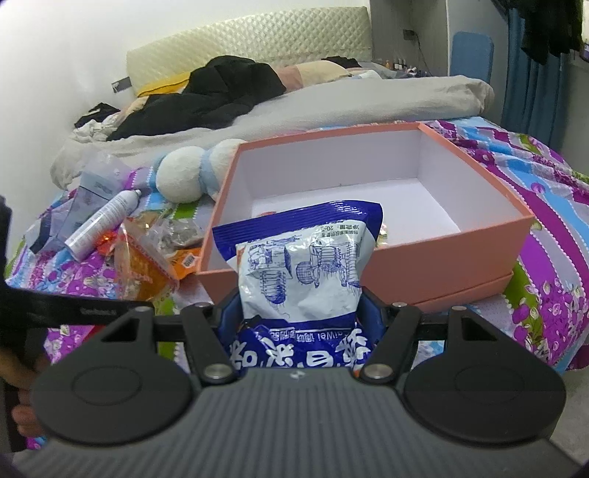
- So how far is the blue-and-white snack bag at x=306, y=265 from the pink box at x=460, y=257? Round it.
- 17 cm.
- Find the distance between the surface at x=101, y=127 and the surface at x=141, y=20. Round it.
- 88 cm.
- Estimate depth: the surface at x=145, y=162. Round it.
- 65 cm.
